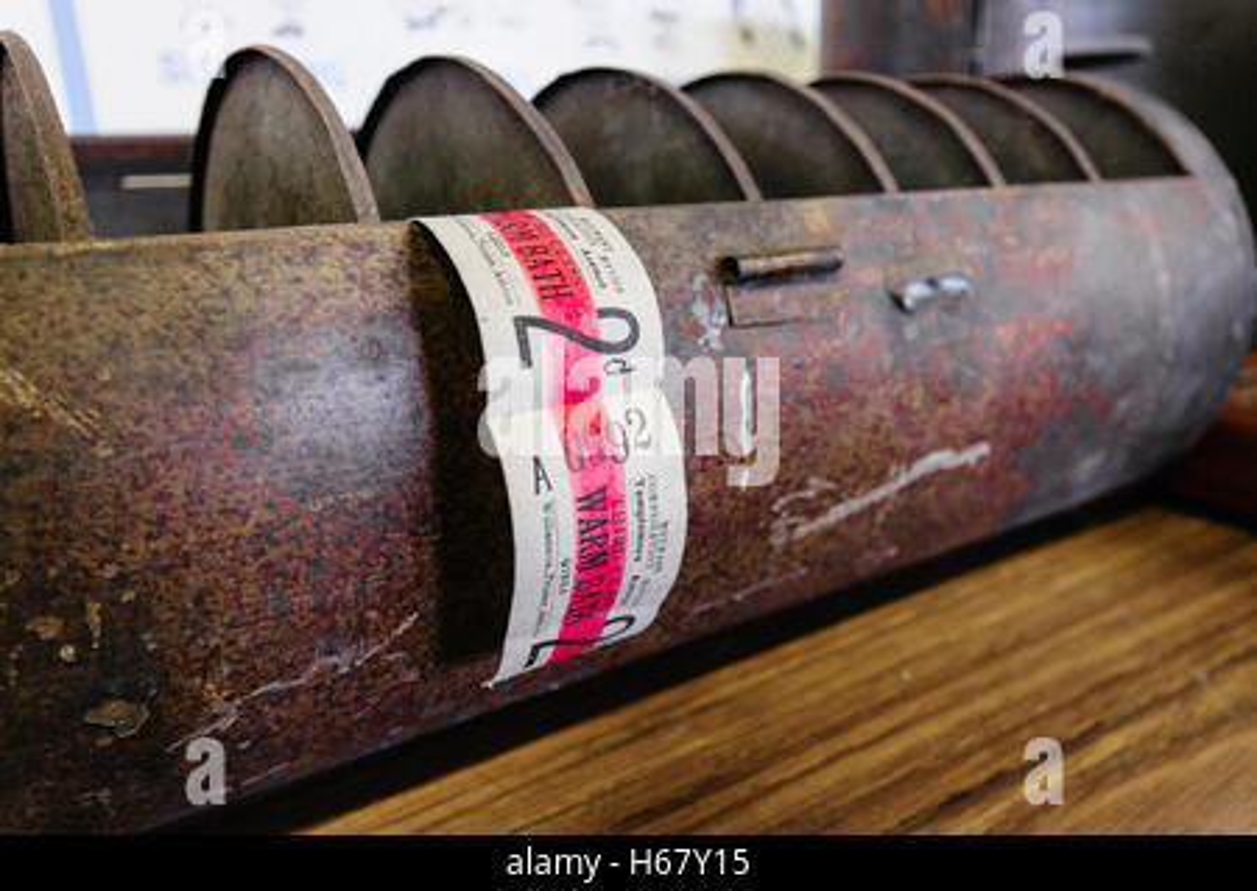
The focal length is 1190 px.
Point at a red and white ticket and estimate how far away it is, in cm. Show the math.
Position in the image: (576, 428)
Edges: (543, 210), (604, 641)
Size in pixels = √((604 - 543)² + (641 - 210)²) = 435 px
Actual size ≈ 5.5 cm
Distance from the camera = focal length × actual size / size in pixels = 1190 × 5.5 / 435 = 15.0 cm
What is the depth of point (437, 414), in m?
0.145
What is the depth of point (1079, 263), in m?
0.215
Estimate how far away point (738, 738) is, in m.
0.190
